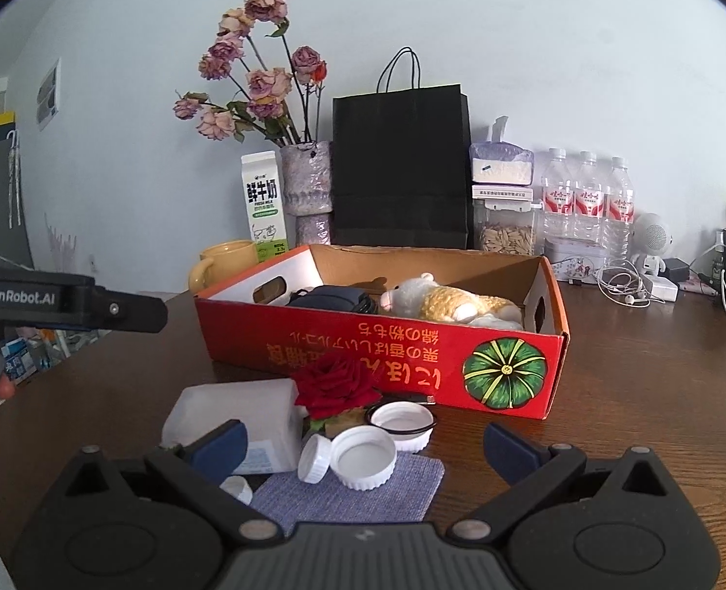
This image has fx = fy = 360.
- If I drew a straight line from the point at (309, 481) to the point at (560, 356), how long would it be in mm?
- The estimated distance from the point at (560, 356) to the point at (309, 481) is 181 mm.
- How far does the point at (158, 410) sit from the point at (412, 54) in mm?
- The segment joining the point at (412, 54) and the point at (158, 410) has a length of 726 mm.
- Estimate the distance between the camera and the point at (560, 356). Give it in mm.
- Along the camera's viewing axis, the point at (560, 356) is 217 mm out.
- Verify: the point at (412, 54) has smaller depth from the camera than the point at (369, 479).
- No
- The point at (309, 481) closer than the point at (158, 410)?
- Yes
- Please report the distance between the lens and the point at (306, 92). Give it in mm.
- From the viewpoint of this photo, the point at (306, 92) is 597 mm away.
